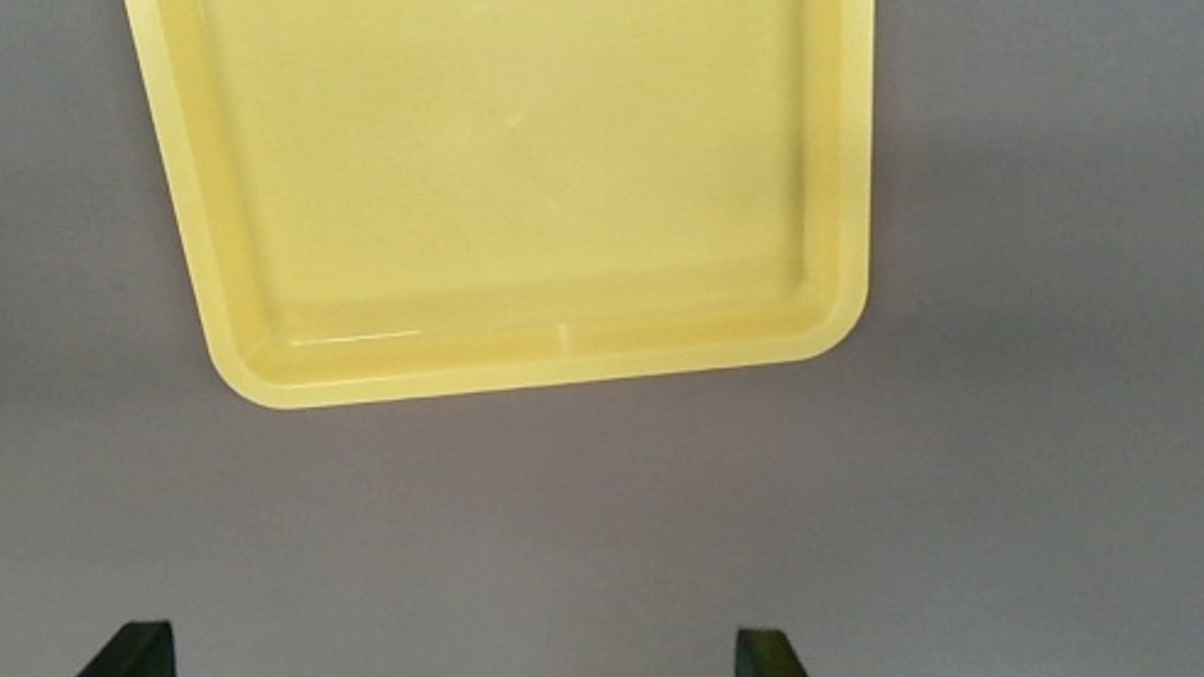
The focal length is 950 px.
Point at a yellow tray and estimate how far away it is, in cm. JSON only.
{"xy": [508, 89], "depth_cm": 46.3}
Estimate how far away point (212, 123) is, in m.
0.460
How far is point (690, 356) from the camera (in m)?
0.484
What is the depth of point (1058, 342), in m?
0.512
